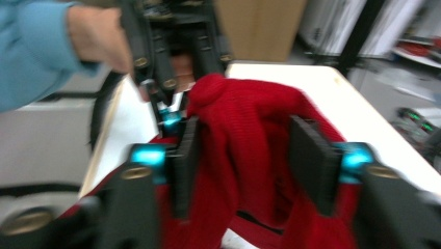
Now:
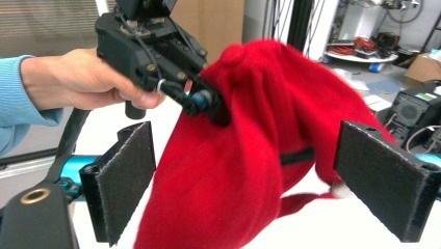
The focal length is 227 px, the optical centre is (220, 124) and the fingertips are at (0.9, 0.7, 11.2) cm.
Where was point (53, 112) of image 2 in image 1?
[93, 65]
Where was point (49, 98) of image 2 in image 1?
[86, 49]
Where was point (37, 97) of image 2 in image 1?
[79, 46]
